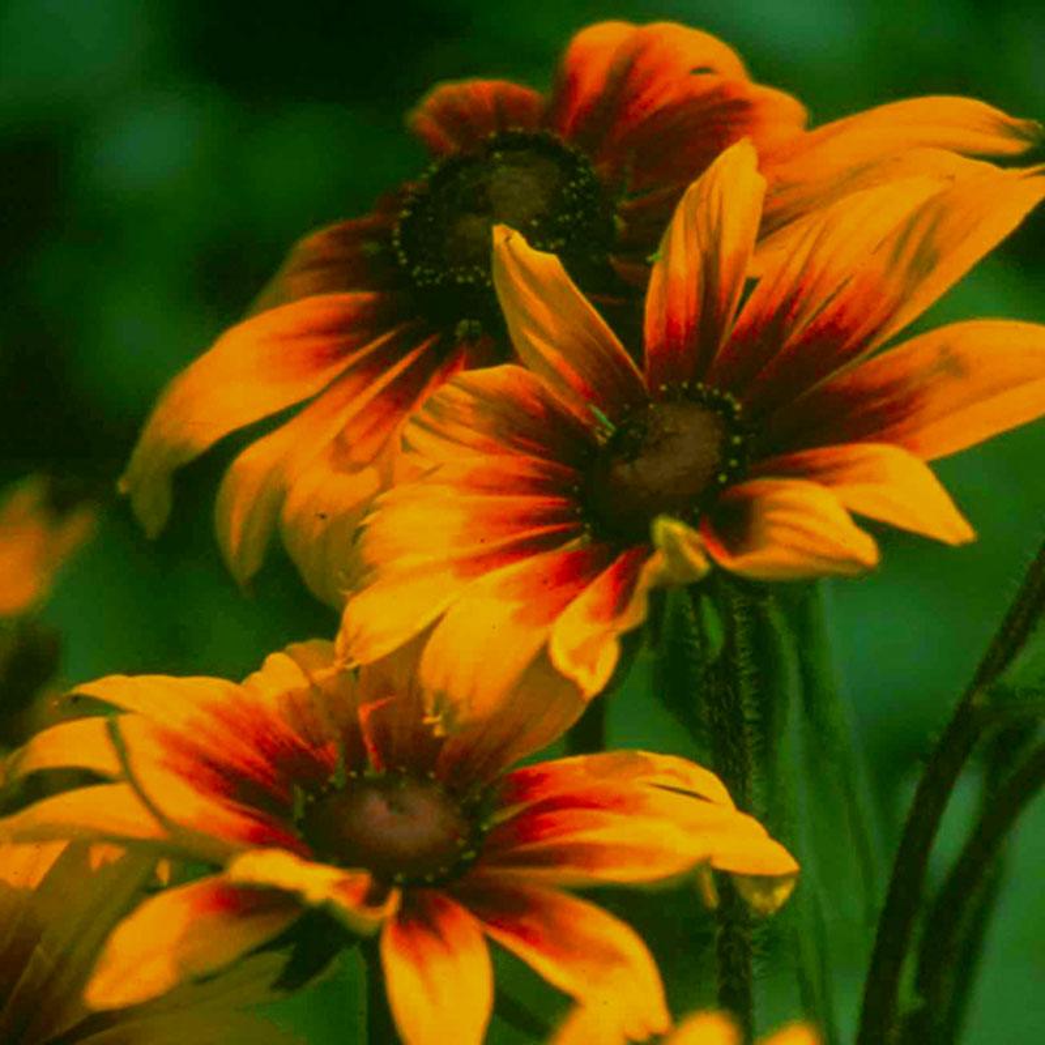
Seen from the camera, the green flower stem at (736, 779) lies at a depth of 13.5 in.
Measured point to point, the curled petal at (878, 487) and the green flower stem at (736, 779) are 1.3 in apart.
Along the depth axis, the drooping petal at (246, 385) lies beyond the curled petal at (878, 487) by 2.3 in.
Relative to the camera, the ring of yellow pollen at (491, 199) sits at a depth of 15.3 in.
